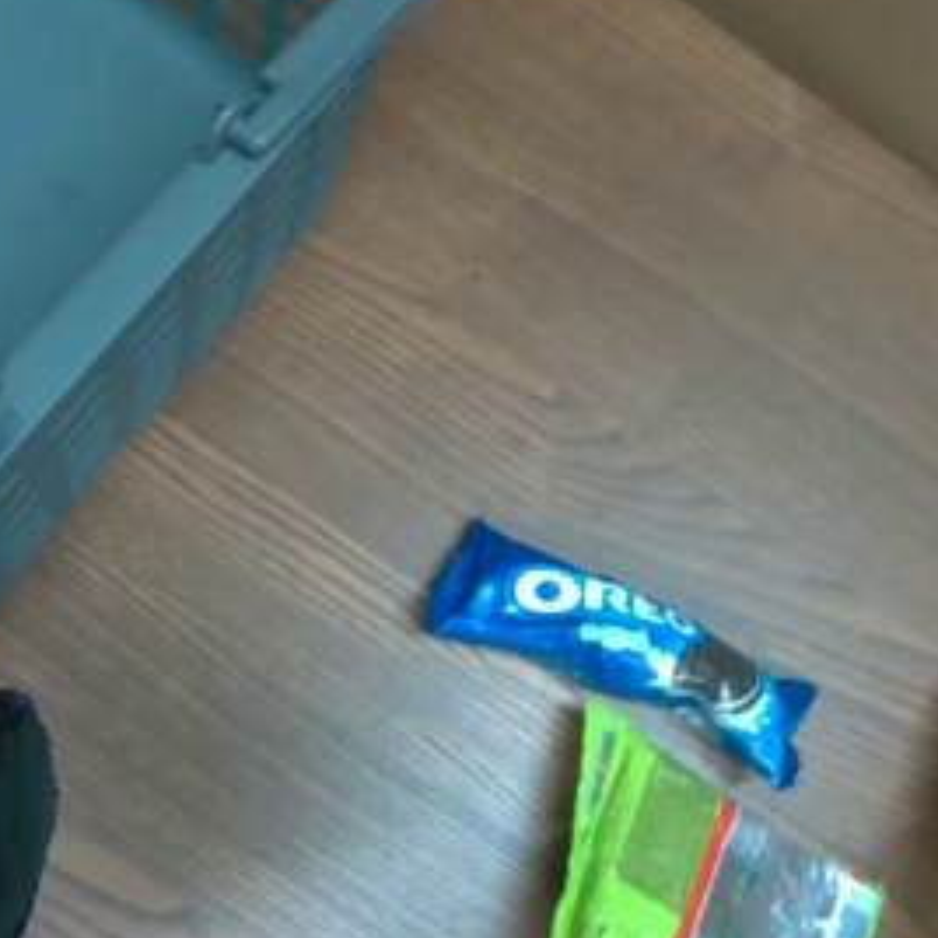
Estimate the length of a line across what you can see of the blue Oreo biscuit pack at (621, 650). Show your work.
Actual size ≈ 17.8 cm
Edge pixels: (447, 572), (795, 728)
Size in pixels = √((795 - 447)² + (728 - 572)²) = 381 px
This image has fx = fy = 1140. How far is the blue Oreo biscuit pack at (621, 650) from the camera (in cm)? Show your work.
Distance from the camera = focal length · actual size / size in pixels = 1140 · 17.8 / 381 = 53.3 cm
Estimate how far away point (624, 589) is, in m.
0.53
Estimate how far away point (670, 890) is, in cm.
49.3
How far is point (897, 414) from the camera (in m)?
0.65
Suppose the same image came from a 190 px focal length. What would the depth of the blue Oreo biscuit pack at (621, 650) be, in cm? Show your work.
Distance from the camera = focal length · actual size / size in pixels = 190 · 17.8 / 381 = 8.9 cm
